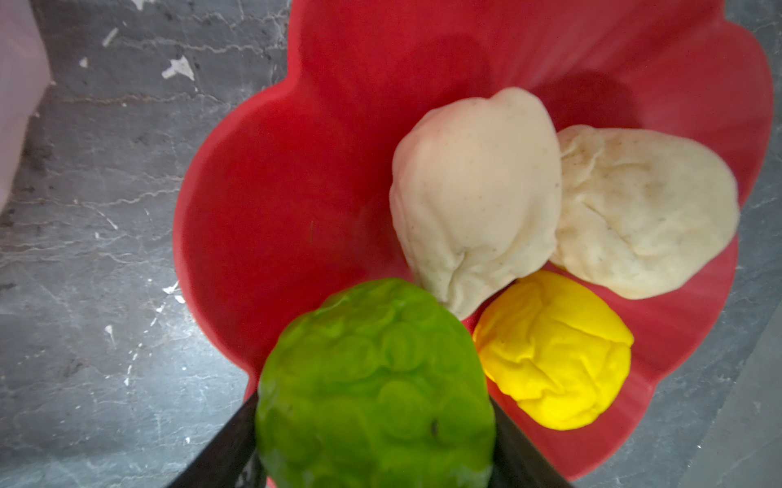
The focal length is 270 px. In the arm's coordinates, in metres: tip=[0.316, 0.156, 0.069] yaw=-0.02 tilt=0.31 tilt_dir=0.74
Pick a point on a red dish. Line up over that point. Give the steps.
Red dish: pixel (237, 210)
Going straight down, the gripper lands at: (346, 311)
Offset right in the picture ≈ -0.039 m
Offset up in the picture ≈ 0.060 m
Picture right, in the arm's axes = (cos(yaw), sin(yaw)) = (cos(-0.02), sin(-0.02)) = (1.000, -0.020)
Picture up, in the arm's axes = (-sin(yaw), cos(yaw)) = (0.020, 1.000)
Move = offset right * picture right + offset up * picture up = -0.039 * (1.000, -0.020) + 0.060 * (0.020, 1.000) = (-0.038, 0.061) m
Target = tip + move = (0.316, 0.156) + (-0.038, 0.061) = (0.278, 0.217) m
Length of the move = sqrt((-0.038)^2 + 0.061^2) = 0.072 m
Lined up to begin with (within 0.02 m)? 0.072 >= 0.02, so no
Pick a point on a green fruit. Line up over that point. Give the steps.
Green fruit: pixel (374, 380)
Going straight down, the gripper lands at: (346, 311)
Offset right in the picture ≈ -0.003 m
Offset up in the picture ≈ 0.024 m, ignoring height (the point only appears below the landing spot because of the viewpoint)
Picture right, in the arm's axes = (cos(yaw), sin(yaw)) = (cos(-0.02), sin(-0.02)) = (1.000, -0.020)
Picture up, in the arm's axes = (-sin(yaw), cos(yaw)) = (0.020, 1.000)
Move = offset right * picture right + offset up * picture up = -0.003 * (1.000, -0.020) + 0.024 * (0.020, 1.000) = (-0.003, 0.024) m
Target = tip + move = (0.316, 0.156) + (-0.003, 0.024) = (0.313, 0.180) m
Length of the move = sqrt((-0.003)^2 + 0.024^2) = 0.024 m
Lined up to begin with (within 0.02 m)? 0.024 >= 0.02, so no
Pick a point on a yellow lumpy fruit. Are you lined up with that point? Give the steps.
Yellow lumpy fruit: pixel (554, 351)
Going straight down, the gripper lands at: (346, 311)
Offset right in the picture ≈ 0.084 m
Offset up in the picture ≈ 0.000 m
Picture right, in the arm's axes = (cos(yaw), sin(yaw)) = (cos(-0.02), sin(-0.02)) = (1.000, -0.020)
Picture up, in the arm's axes = (-sin(yaw), cos(yaw)) = (0.020, 1.000)
Move = offset right * picture right + offset up * picture up = 0.084 * (1.000, -0.020) + 0.000 * (0.020, 1.000) = (0.084, -0.002) m
Target = tip + move = (0.316, 0.156) + (0.084, -0.002) = (0.400, 0.154) m
Length of the move = sqrt(0.084^2 + (-0.002)^2) = 0.084 m
Lined up (within 0.02 m)? 0.084 >= 0.02, so no
